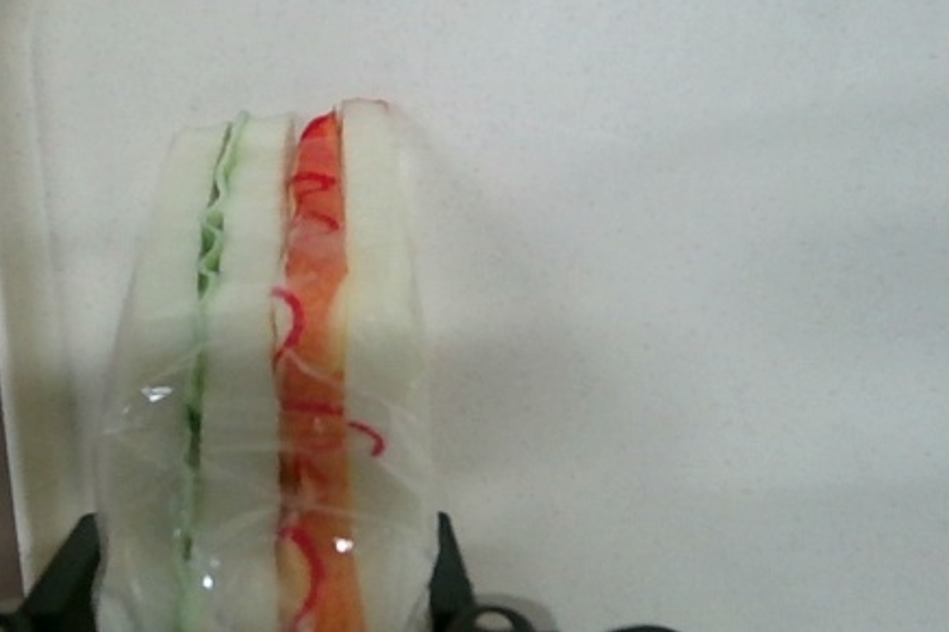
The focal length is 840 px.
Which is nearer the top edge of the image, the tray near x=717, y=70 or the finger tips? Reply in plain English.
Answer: The tray near x=717, y=70 is closer to the top edge than the finger tips.
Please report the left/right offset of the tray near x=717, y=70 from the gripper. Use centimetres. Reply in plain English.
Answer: Seen from the wrist camera, the tray near x=717, y=70 is offset from the fingertips by 8.9 cm to the right.
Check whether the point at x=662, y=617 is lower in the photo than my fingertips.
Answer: Yes.
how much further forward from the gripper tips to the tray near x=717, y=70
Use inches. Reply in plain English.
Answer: Counting only the direction the gripper points, the tray near x=717, y=70 is ahead of the jaw tips by 1.4 in.
